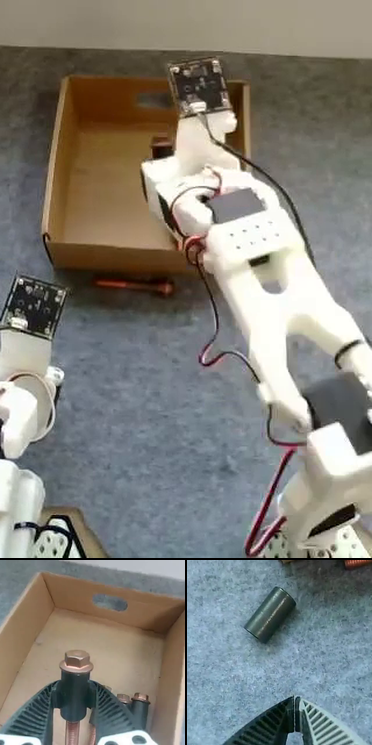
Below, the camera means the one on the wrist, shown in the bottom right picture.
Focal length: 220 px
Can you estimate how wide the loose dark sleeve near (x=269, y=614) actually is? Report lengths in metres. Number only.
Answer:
0.017
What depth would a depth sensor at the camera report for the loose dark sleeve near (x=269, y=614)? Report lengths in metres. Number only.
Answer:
0.139
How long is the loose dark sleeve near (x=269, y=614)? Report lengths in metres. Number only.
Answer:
0.033
